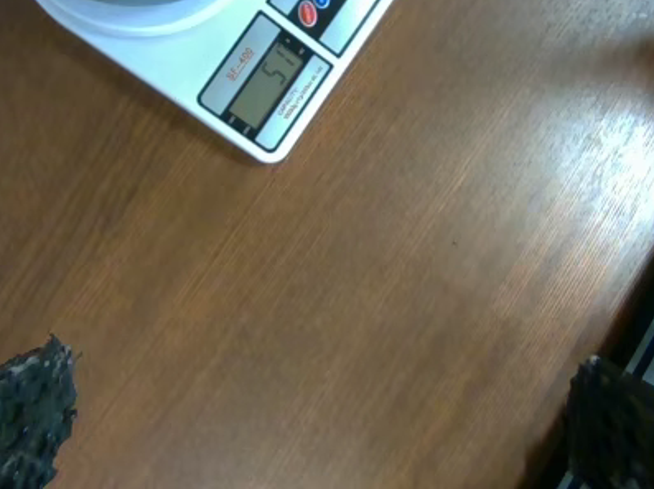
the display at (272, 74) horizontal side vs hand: Left.
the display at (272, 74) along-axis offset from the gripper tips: 25.1 centimetres.
